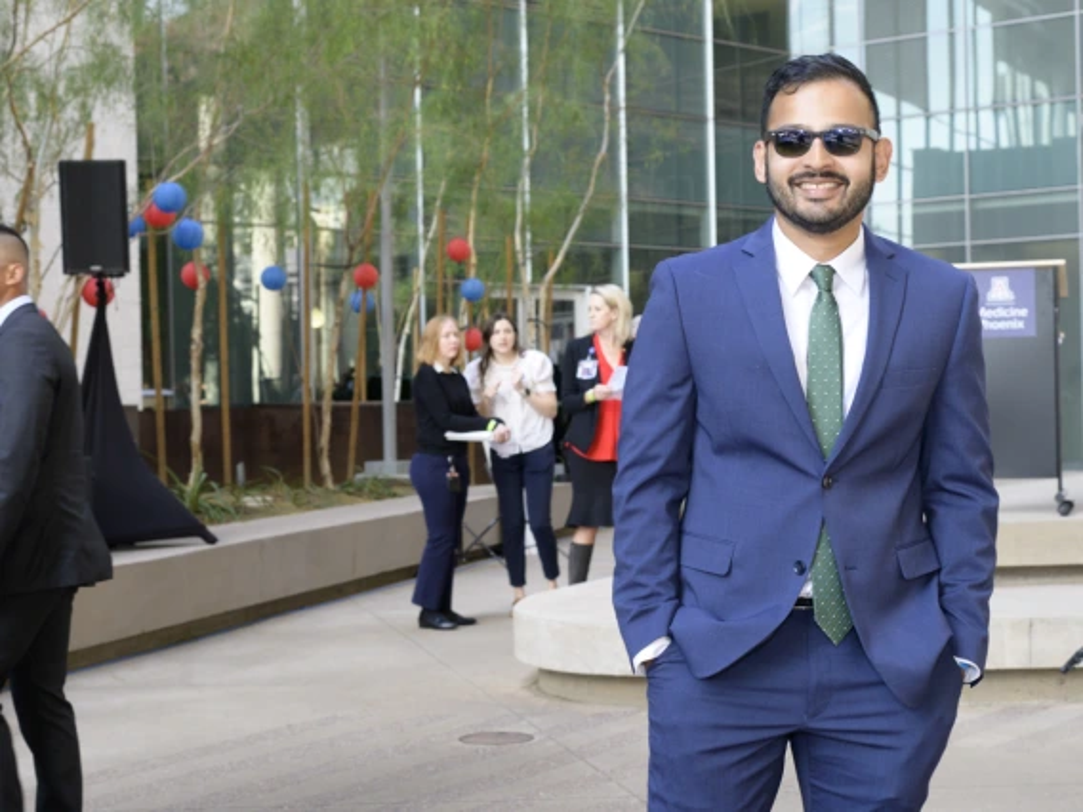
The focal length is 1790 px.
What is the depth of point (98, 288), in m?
13.137
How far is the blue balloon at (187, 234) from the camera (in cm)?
1371.9
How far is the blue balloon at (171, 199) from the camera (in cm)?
1234.0
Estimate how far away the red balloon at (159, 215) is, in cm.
1301.6
